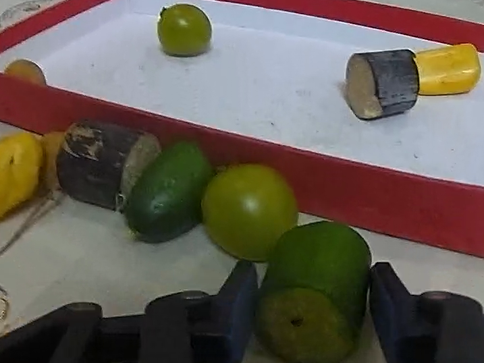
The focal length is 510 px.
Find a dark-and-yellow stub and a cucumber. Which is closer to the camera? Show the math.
Dark-and-yellow stub: pixel (412, 81), depth: about 26.5 cm
Cucumber: pixel (165, 191), depth: about 18.0 cm
Comparison: 18.0 < 26.5
Closer to the camera: cucumber
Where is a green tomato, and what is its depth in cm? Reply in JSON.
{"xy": [250, 210], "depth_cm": 17.2}
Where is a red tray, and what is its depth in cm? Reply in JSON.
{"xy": [260, 154], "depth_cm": 19.1}
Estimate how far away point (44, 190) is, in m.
0.203
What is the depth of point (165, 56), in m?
0.323
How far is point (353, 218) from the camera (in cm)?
19.8
